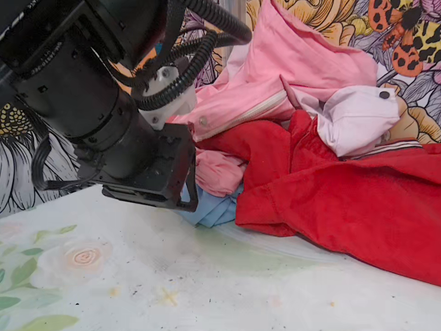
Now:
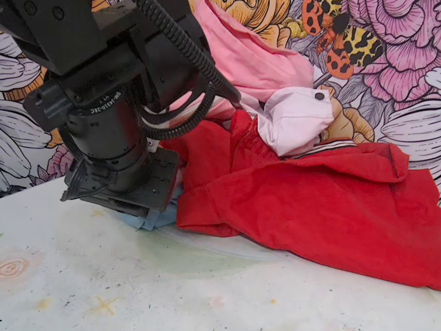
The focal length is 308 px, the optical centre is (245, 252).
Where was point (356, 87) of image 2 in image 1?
[424, 85]
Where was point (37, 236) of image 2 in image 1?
[107, 228]
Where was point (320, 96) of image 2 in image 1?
[385, 95]
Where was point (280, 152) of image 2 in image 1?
[340, 153]
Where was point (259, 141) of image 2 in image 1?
[318, 142]
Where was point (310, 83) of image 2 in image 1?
[373, 81]
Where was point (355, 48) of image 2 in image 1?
[426, 43]
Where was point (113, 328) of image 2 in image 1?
[177, 319]
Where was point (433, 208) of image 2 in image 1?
out of view
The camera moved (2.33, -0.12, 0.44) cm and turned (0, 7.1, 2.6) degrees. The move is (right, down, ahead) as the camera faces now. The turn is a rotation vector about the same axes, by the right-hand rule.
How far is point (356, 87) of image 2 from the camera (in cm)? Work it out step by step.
In image 1: (424, 85)
Lens distortion: small, but non-square pixels can throw off triangulation
Estimated depth ~ 50.4 cm
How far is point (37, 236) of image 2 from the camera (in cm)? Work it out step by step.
In image 1: (107, 228)
Lens distortion: small
Corrected for the turn = (107, 228) rotated by (0, -7.1, -2.6) degrees = (57, 234)
Shift in x = 57 - 37 = 20 px
Pixels from centre = 57 - 245 = -188 px
Depth = (focal length * move right - pixels from centre * move ahead) / shift = (308 * 2.33 - (-188) * 0.44) / 20 = (717.64 - (-82.72)) / 20 = 800.36 / 20 = 40.0 cm
